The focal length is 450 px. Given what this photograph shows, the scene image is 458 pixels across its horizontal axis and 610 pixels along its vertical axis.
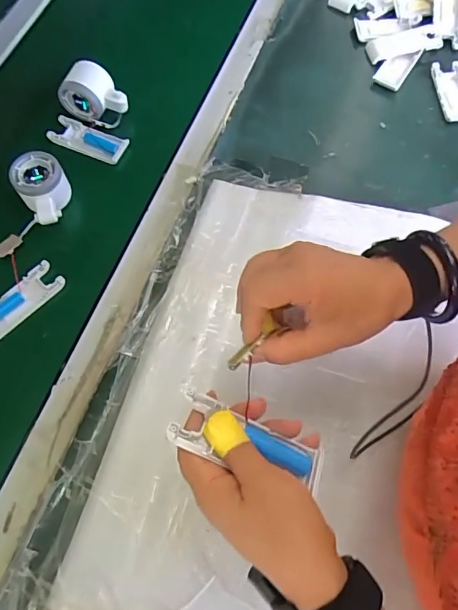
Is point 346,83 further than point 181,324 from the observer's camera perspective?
Yes

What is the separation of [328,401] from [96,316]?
280 millimetres

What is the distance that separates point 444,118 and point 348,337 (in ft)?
1.625

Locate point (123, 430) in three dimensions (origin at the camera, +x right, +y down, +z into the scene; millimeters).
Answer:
(-111, 132, 473)

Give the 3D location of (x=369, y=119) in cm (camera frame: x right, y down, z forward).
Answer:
(19.8, -26.2, 63.4)

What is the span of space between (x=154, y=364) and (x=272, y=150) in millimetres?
329

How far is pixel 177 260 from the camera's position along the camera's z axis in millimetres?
537

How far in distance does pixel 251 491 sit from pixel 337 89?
1.935 feet

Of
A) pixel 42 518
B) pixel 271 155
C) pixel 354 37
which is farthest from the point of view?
pixel 354 37

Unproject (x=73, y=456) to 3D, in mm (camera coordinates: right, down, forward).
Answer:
(-160, 156, 464)

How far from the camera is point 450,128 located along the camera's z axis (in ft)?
2.067

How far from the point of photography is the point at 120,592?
16.44 inches

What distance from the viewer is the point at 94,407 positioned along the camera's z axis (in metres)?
0.479

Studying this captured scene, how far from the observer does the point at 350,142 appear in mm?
621

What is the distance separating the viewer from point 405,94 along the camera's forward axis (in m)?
0.653

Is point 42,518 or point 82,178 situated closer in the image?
point 42,518

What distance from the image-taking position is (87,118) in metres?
0.615

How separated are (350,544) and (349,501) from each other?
3.9 centimetres

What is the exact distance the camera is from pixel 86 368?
19.62 inches

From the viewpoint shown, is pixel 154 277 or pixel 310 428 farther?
pixel 154 277

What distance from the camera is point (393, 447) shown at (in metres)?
0.464

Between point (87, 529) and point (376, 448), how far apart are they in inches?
11.84

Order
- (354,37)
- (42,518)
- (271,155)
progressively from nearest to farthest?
1. (42,518)
2. (271,155)
3. (354,37)
